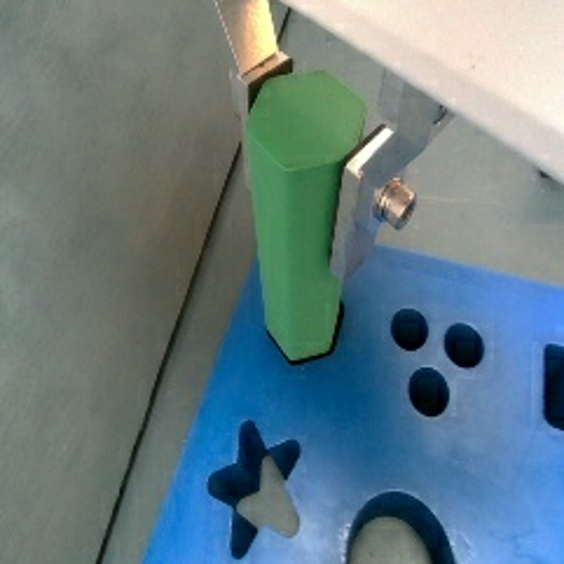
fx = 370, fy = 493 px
distance from camera to the star cut-out seen at (x=256, y=478)?
A. 20.6 cm
B. 4.4 cm
C. 9.6 cm
-> A
Checking: how far is the spot at (x=146, y=289) from my camera right now?
A. 99.8 cm
B. 26.2 cm
C. 51.1 cm
-> B
The spot at (x=111, y=296) or the spot at (x=317, y=490): which one is nearer the camera?
A. the spot at (x=317, y=490)
B. the spot at (x=111, y=296)
-> A
